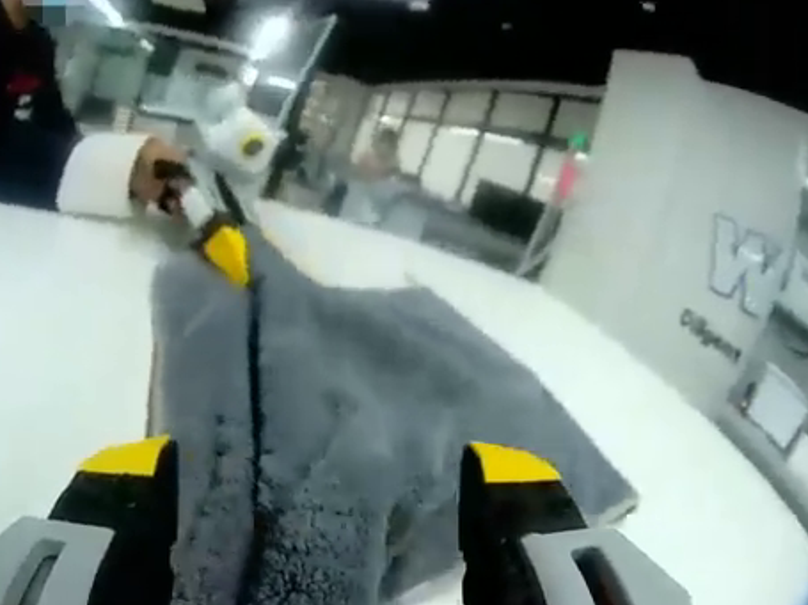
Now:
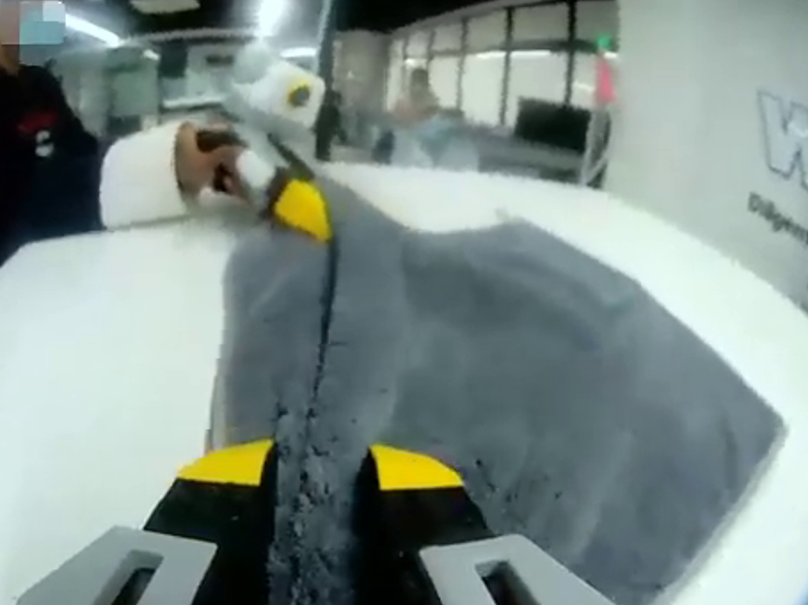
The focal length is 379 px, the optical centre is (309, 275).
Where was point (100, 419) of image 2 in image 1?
[26, 372]
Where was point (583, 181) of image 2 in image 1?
[519, 271]
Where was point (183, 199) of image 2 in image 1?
[132, 205]
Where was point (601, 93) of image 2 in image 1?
[560, 189]
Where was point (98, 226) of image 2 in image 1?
[52, 205]
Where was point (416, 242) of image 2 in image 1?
[326, 295]
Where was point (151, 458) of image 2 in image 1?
[62, 412]
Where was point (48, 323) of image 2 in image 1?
out of view
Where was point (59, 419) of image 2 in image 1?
out of view
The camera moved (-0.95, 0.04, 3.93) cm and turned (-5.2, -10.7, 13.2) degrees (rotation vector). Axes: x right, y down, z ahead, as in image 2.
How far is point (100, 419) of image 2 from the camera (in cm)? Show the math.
In image 1: (26, 372)
Lens distortion: too large to triangulate
Estimated depth ~ 14.1 cm
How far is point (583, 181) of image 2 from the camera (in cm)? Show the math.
In image 1: (519, 271)
Lens distortion: too large to triangulate
Estimated depth ~ 208.7 cm
